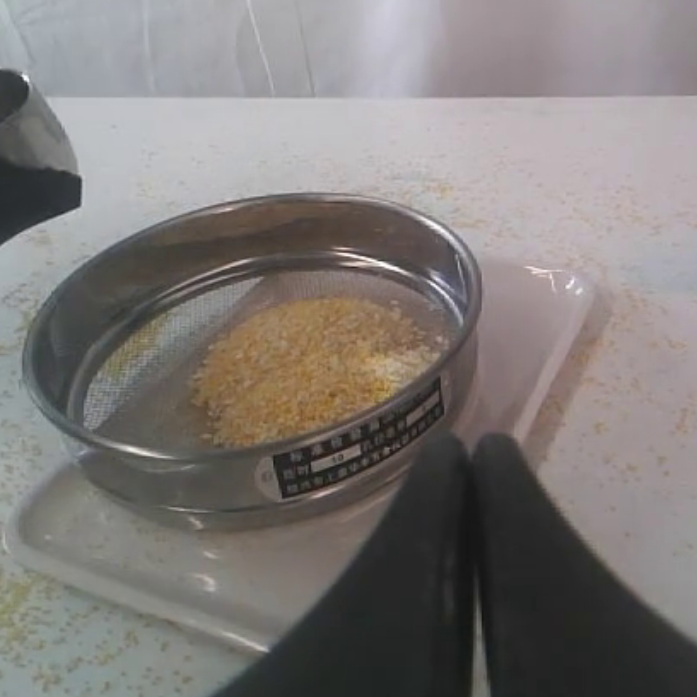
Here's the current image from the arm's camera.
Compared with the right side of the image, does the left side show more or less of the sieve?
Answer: more
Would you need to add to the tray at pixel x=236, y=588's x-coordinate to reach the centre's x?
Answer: yes
